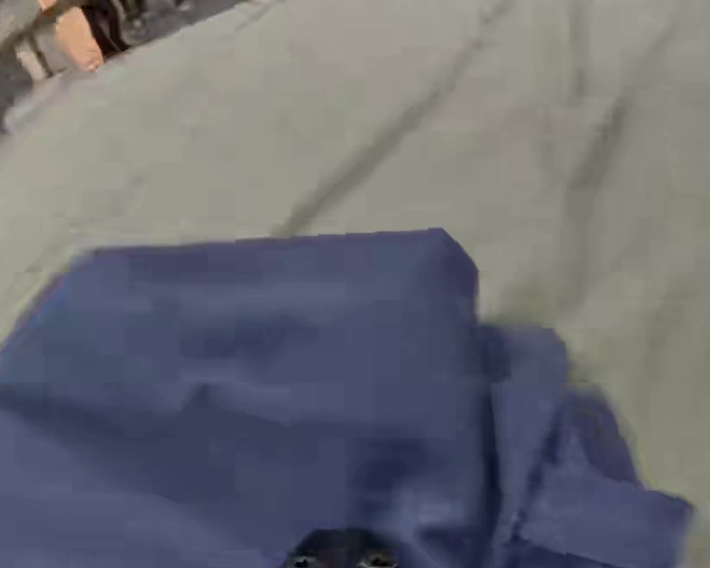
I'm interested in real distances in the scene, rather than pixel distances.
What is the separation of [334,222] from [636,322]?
0.426 ft

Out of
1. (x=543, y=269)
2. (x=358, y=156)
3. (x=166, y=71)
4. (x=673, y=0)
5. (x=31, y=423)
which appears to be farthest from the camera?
(x=166, y=71)

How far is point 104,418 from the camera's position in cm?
19.2

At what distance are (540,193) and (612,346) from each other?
0.078 metres

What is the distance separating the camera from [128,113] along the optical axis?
456 mm

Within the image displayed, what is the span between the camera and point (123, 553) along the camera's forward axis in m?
0.154

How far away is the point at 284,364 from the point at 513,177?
12.6cm

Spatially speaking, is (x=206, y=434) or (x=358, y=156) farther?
(x=358, y=156)

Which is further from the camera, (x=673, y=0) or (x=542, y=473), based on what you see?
(x=673, y=0)

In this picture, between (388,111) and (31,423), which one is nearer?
(31,423)

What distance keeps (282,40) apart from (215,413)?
0.411 meters

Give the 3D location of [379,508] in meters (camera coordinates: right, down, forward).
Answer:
(0.008, 0.073, 0.148)

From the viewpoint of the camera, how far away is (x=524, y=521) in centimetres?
14.1

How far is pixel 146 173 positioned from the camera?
323 mm

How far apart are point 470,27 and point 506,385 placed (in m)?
0.308

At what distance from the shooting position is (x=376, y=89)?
0.306 meters

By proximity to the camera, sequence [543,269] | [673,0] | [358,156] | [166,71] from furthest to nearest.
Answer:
[166,71]
[673,0]
[358,156]
[543,269]

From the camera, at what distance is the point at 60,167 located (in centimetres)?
41.9

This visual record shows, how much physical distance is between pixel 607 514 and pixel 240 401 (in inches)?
5.63

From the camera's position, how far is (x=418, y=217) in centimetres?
20.2

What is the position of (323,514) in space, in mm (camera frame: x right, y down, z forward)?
(-10, 77, 152)

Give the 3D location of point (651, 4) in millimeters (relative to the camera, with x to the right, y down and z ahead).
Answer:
(256, -248, 333)

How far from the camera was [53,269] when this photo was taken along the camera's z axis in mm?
273
